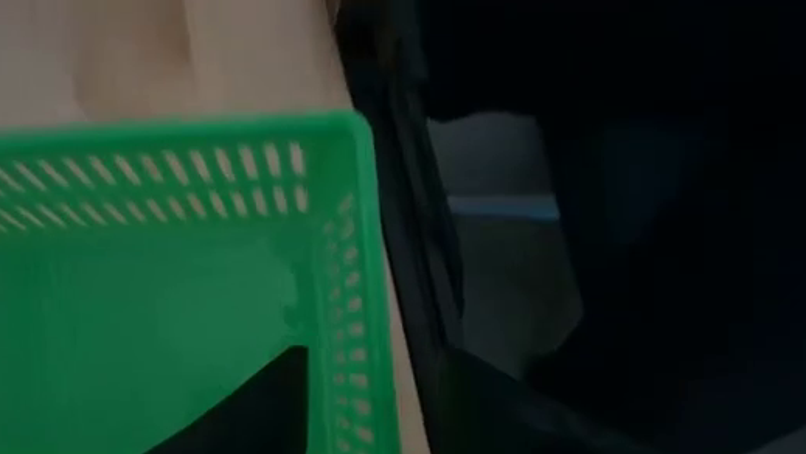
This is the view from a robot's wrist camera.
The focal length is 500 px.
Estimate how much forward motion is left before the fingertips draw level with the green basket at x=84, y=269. 7.6 centimetres
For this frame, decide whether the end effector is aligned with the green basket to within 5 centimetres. No
